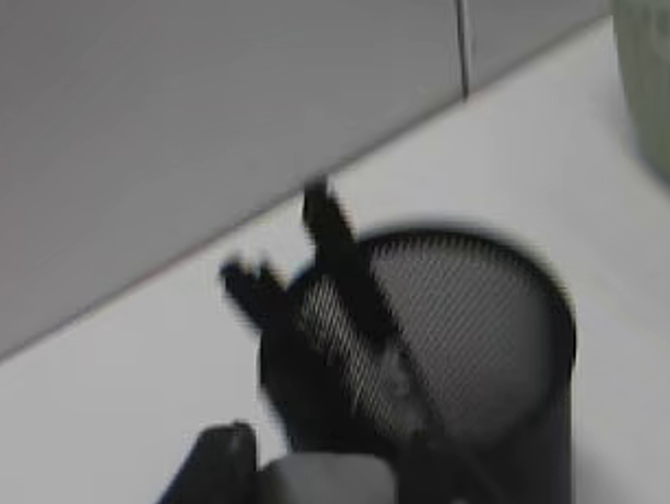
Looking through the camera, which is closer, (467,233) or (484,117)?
(467,233)

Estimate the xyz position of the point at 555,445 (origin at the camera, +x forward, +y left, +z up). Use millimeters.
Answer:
(273, -55, -48)

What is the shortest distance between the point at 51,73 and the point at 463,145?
0.197 m

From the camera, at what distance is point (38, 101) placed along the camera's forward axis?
15.83 inches

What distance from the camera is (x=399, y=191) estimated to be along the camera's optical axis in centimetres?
48.5

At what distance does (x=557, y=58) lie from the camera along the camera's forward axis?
21.33 inches

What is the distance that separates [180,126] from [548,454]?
232mm

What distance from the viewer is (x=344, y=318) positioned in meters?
0.308

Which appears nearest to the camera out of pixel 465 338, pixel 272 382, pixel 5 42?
pixel 272 382

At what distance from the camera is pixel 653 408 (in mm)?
377

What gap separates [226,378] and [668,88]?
0.666 ft

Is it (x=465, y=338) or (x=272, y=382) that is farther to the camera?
(x=465, y=338)

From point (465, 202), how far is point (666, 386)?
0.128m

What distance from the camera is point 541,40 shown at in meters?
0.544

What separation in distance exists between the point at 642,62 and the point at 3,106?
245mm

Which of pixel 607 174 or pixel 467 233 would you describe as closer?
pixel 467 233

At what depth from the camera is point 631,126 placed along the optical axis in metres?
0.494

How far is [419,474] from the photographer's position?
0.105 meters

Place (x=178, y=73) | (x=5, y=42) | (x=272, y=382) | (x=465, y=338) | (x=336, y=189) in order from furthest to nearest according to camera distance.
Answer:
(x=336, y=189)
(x=178, y=73)
(x=5, y=42)
(x=465, y=338)
(x=272, y=382)

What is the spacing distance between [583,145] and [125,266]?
0.693ft

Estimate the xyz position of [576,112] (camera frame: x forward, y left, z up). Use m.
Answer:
(0.506, -0.113, 0.065)

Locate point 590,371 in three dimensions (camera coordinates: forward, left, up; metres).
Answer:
(0.392, -0.092, -0.043)

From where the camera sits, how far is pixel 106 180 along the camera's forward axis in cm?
43.8
